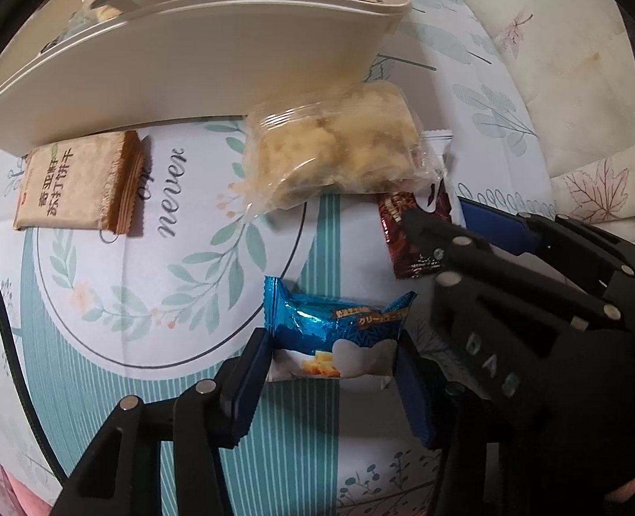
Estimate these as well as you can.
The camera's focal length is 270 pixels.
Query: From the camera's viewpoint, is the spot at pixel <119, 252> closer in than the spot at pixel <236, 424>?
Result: No
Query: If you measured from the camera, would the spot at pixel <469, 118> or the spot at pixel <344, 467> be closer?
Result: The spot at pixel <344, 467>
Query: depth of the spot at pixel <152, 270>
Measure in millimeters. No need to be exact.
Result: 117 millimeters
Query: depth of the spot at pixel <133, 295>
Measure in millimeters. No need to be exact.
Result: 113 millimeters
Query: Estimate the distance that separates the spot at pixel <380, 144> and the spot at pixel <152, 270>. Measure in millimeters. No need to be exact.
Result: 120 millimeters
